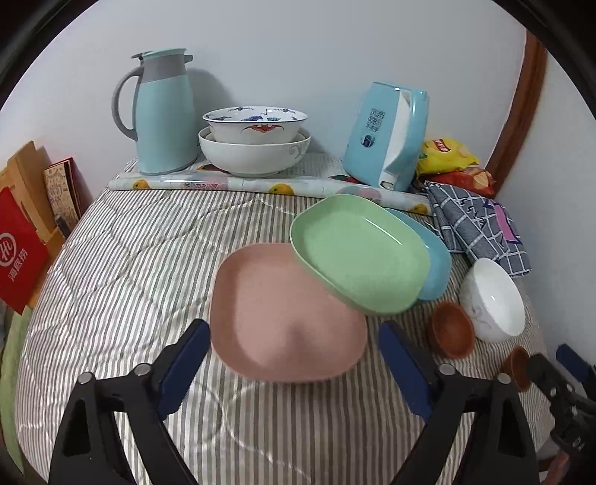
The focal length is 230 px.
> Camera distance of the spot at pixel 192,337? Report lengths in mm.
89mm.
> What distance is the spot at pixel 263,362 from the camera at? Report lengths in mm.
191mm.
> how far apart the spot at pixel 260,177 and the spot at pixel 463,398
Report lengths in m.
0.370m.
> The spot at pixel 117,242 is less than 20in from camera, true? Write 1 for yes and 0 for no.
1
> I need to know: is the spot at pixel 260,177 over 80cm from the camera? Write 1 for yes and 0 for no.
0
